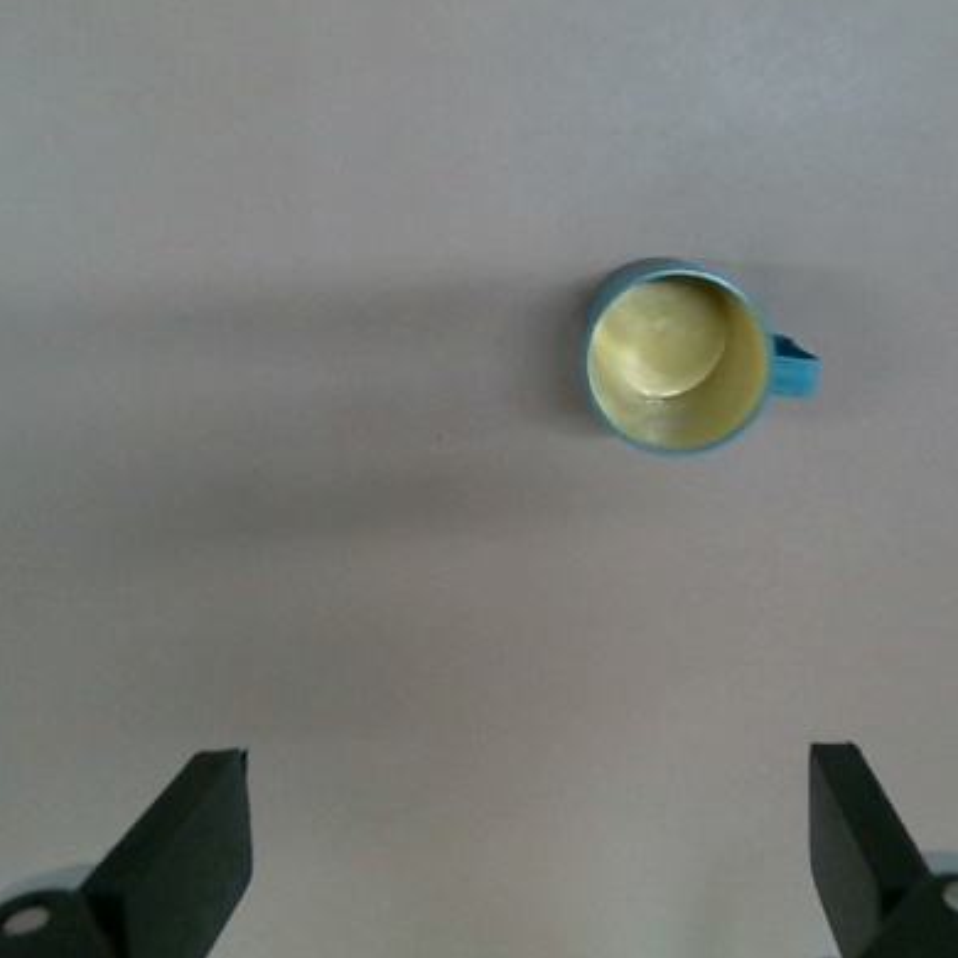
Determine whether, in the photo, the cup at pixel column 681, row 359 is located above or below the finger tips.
above
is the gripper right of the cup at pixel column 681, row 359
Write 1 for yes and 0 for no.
0
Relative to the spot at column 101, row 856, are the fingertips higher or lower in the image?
higher
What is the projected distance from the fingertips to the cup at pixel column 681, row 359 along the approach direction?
34 cm
